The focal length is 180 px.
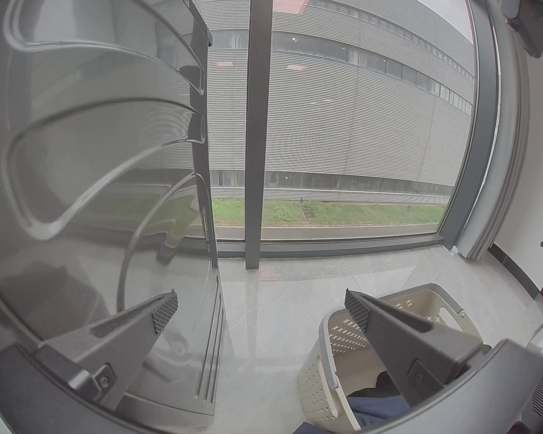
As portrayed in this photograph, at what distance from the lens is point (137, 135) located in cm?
10.5

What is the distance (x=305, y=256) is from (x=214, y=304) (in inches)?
24.75

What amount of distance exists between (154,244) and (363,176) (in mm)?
933

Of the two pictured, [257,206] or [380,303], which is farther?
[257,206]

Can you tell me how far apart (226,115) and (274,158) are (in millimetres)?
276

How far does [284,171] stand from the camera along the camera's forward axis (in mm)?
791

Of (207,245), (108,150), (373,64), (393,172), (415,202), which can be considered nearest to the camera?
(108,150)

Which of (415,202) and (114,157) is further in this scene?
(415,202)

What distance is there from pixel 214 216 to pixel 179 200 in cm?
67.2

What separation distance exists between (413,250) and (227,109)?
4.523ft

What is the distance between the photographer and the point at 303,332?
1.940 ft

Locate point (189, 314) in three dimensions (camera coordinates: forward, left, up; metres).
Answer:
(0.230, 0.118, -0.146)

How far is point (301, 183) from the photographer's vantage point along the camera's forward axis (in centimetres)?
82.8

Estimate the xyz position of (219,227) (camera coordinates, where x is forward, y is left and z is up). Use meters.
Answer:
(0.880, 0.260, -0.053)

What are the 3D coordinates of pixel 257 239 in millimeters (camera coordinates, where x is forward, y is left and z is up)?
(765, 59, -95)

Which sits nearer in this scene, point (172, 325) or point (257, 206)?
point (172, 325)

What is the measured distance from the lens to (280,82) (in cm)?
59.5

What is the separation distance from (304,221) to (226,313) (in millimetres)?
579

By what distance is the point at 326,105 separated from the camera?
2.150 ft

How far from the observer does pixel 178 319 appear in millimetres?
189

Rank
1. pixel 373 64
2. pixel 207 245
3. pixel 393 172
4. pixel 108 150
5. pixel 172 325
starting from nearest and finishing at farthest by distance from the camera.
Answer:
pixel 108 150
pixel 172 325
pixel 207 245
pixel 373 64
pixel 393 172

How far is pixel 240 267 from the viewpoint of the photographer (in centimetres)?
85.7

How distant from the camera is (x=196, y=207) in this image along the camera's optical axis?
26.6cm
